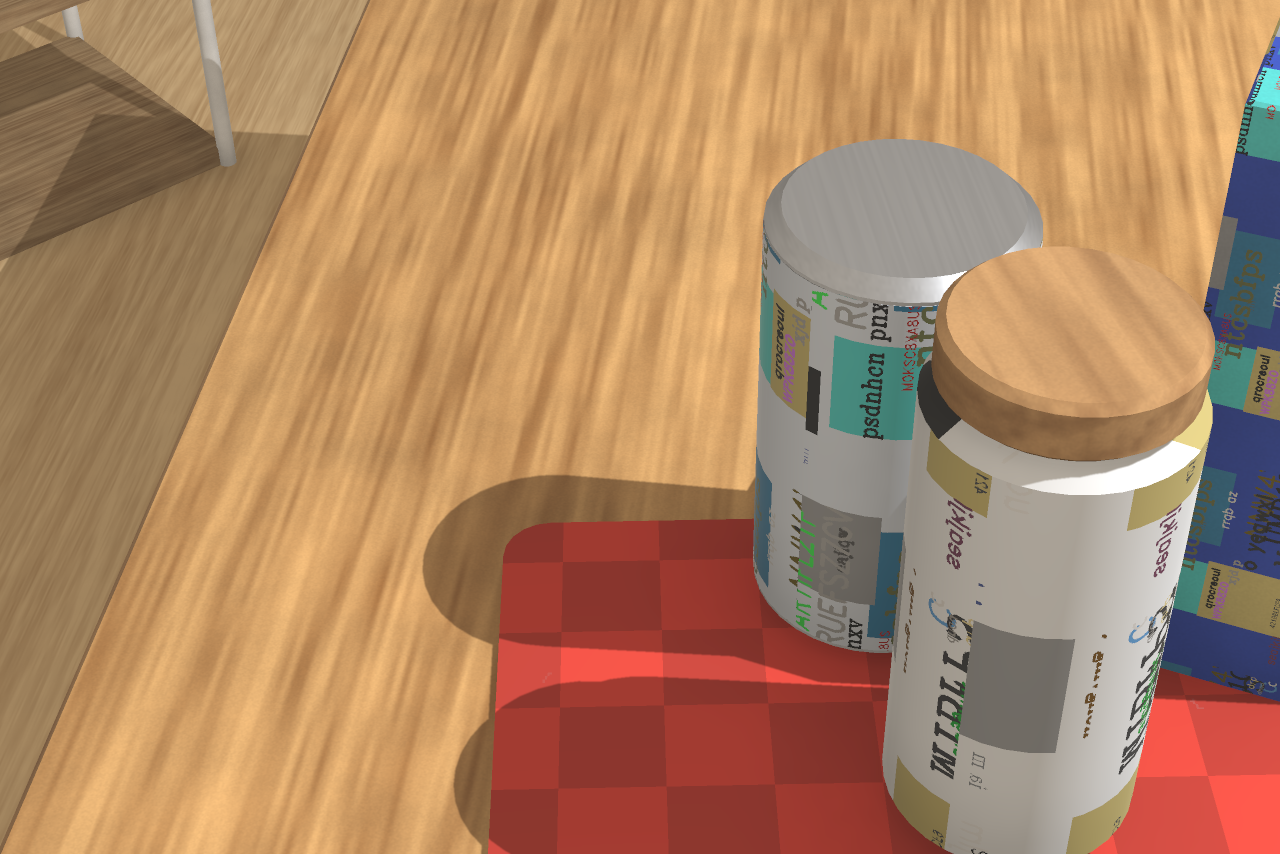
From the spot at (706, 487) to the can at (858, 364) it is 5 inches.
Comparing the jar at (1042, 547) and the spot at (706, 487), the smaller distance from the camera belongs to the jar at (1042, 547).
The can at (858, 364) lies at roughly 19 inches from the camera.
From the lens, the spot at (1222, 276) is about 18 inches away.
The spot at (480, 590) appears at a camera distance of 23 inches.
